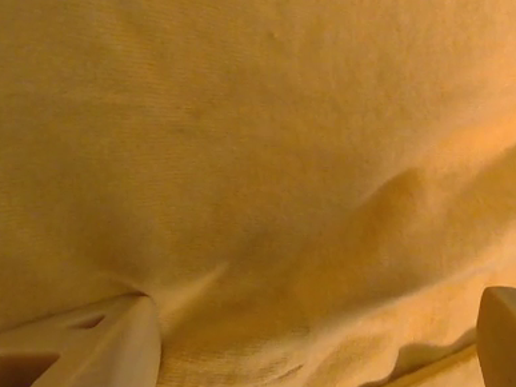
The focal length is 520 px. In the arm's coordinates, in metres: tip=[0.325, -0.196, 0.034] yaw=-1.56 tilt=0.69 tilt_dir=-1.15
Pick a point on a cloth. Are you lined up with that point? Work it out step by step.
Cloth: pixel (276, 72)
Spot straight below the gripper: (289, 296)
Gap right in the picture ≈ -0.001 m
Gap up in the picture ≈ 0.043 m
Picture right, in the arm's axes = (cos(yaw), sin(yaw)) = (cos(-1.56), sin(-1.56)) = (0.011, -1.000)
Picture up, in the arm's axes = (-sin(yaw), cos(yaw)) = (1.000, 0.011)
Move = gap right * picture right + gap up * picture up = -0.001 * (0.011, -1.000) + 0.043 * (1.000, 0.011) = (0.043, 0.001) m
Goal = tip + move = (0.325, -0.196) + (0.043, 0.001) = (0.368, -0.195) m
Distance to move = sqrt(0.043^2 + 0.001^2) = 0.043 m
Lined up (within 0.02 m)? 0.043 >= 0.02, so no
